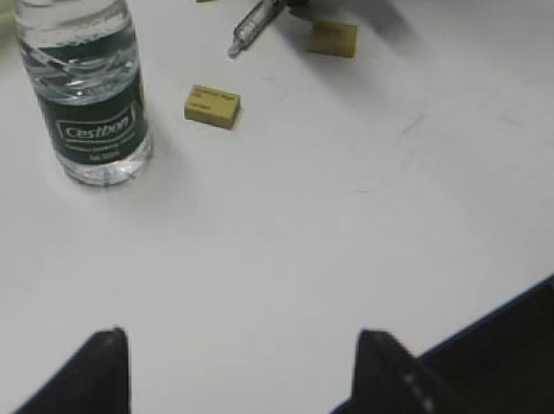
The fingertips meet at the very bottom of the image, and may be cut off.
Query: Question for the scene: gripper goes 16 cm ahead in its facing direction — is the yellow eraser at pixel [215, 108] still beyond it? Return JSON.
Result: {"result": true}
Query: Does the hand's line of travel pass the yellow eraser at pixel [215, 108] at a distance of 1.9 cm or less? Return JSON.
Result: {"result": false}
